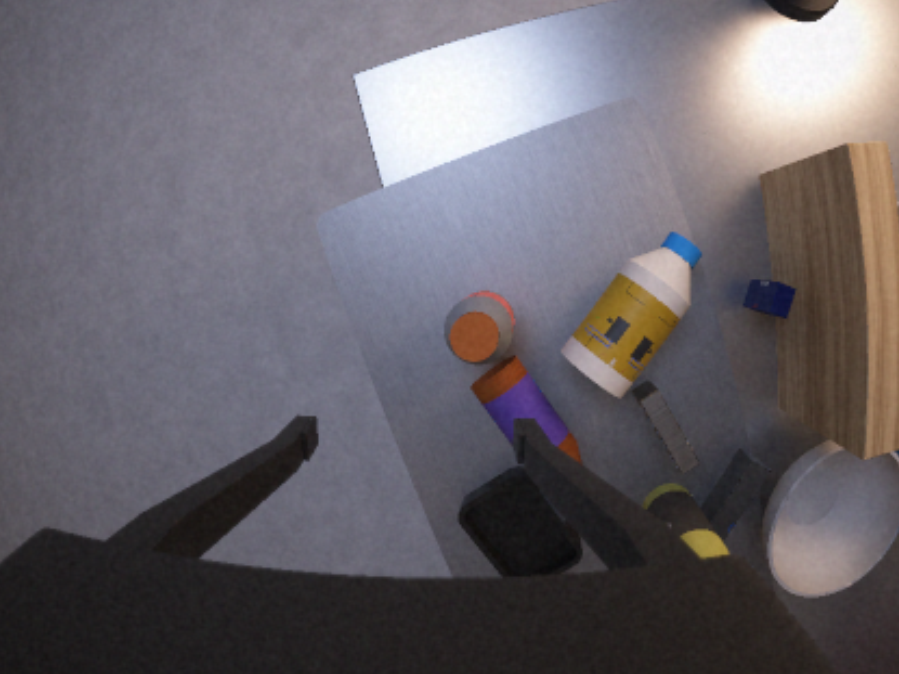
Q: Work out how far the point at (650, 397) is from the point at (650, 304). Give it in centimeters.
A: 8 cm
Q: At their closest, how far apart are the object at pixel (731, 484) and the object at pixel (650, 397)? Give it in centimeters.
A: 4 cm
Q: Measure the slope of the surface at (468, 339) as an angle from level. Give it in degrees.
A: 0°
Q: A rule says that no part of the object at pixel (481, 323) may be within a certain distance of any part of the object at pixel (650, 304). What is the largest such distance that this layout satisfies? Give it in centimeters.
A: 4 cm
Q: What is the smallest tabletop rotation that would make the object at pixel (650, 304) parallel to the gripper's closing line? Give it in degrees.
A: 54°
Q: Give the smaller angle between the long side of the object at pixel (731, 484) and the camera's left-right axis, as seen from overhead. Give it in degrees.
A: 62°
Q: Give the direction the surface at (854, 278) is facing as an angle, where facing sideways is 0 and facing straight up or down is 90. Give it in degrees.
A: 2°
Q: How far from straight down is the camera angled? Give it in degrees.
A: 11°
